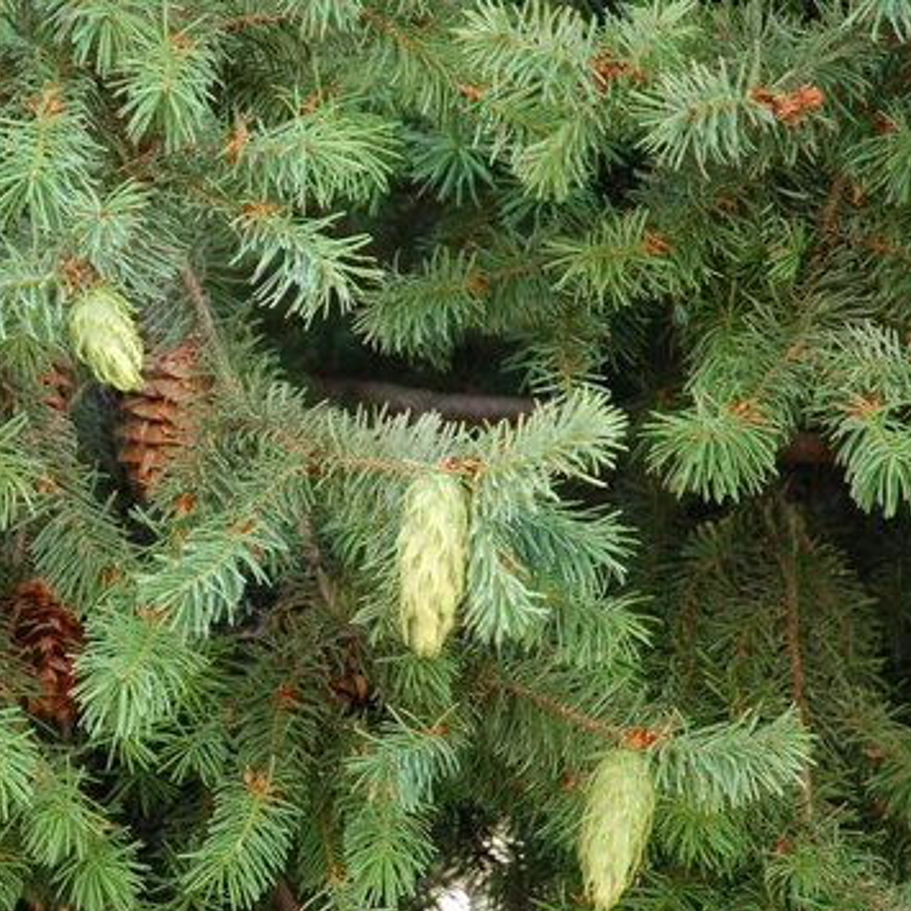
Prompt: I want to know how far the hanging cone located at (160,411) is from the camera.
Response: 106.9 centimeters

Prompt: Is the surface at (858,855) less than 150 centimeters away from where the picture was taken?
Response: Yes

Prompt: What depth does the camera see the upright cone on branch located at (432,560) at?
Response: 91.6 centimeters

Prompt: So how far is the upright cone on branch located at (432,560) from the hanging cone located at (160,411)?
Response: 18.5 centimeters

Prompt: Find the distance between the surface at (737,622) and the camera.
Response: 114.9 centimeters

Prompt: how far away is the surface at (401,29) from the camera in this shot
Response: 102.0 centimeters

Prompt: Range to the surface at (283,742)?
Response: 106.0 centimeters

